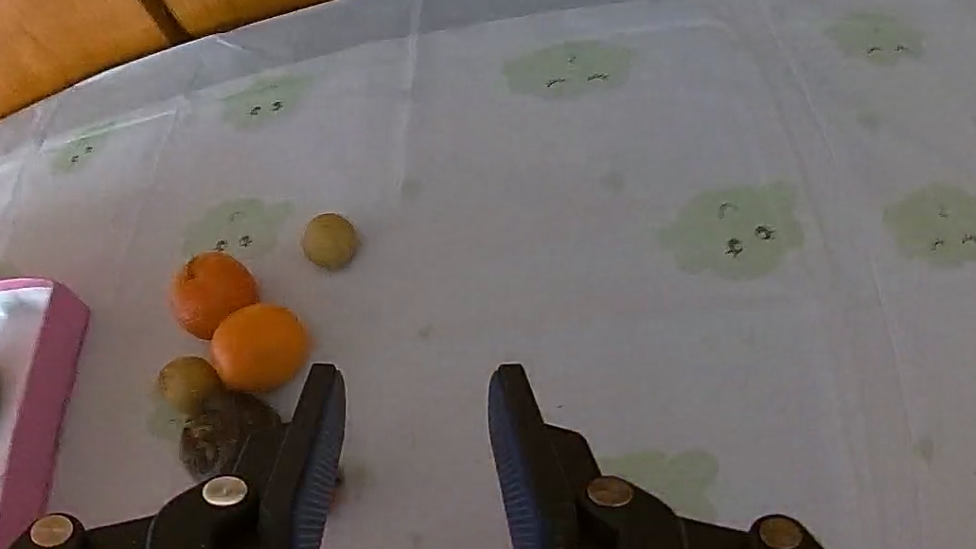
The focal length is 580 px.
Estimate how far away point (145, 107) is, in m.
0.385
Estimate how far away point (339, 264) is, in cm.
25.6
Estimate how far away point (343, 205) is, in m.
0.277
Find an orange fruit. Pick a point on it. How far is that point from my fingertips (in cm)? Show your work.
Where the fingertips would meet: at (422, 385), depth: about 12.9 cm
Orange fruit: at (257, 344), depth: about 21.9 cm
Ahead = object depth - fingertip depth = 21.9 - 12.9 = 9.0 cm
Right of the fingertips: about -6.4 cm
Down from the fingertips: about 1.0 cm
Total distance = sqrt(ahead^2 + right^2 + down^2) = sqrt(9.0^2 + (-6.4)^2 + 1.0^2) = 11.1 cm
